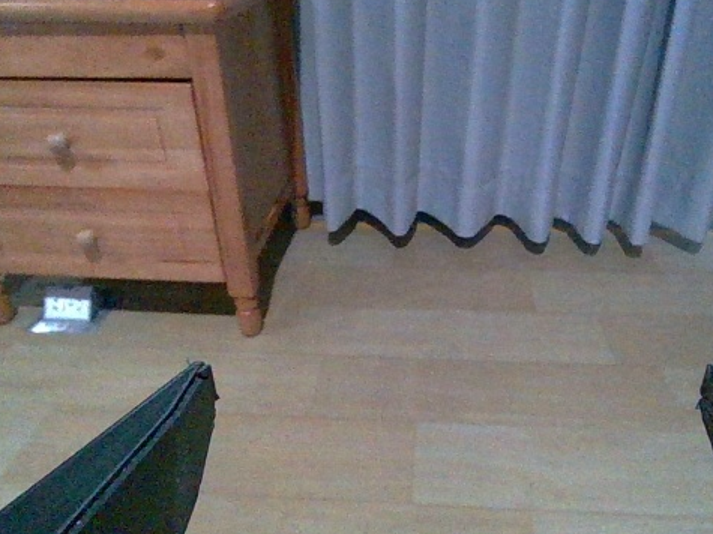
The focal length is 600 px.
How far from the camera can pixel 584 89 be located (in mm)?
983

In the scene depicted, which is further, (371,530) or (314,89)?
(314,89)

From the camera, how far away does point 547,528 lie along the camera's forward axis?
2.144ft

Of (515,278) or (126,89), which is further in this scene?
(515,278)

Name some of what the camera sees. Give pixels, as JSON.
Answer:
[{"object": "nightstand", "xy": [248, 65]}]

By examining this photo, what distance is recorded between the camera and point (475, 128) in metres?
1.027

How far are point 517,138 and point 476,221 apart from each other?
0.175 m

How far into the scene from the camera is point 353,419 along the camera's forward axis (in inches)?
31.81

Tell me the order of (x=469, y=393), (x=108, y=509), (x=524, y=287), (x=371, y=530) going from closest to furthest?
(x=108, y=509)
(x=371, y=530)
(x=469, y=393)
(x=524, y=287)

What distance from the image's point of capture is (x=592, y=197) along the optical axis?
1.059 metres

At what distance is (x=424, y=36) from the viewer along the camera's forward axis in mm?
982

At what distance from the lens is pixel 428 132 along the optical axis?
1080 mm

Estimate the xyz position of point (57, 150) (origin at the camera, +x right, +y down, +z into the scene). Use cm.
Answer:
(-39.1, -15.4, 81.3)

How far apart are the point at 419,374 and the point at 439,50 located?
540 mm

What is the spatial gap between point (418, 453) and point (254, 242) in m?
0.383

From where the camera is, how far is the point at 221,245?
854 mm

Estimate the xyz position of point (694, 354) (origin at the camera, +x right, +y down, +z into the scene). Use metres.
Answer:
(0.517, 0.135, 0.876)

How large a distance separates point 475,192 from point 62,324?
74.6cm
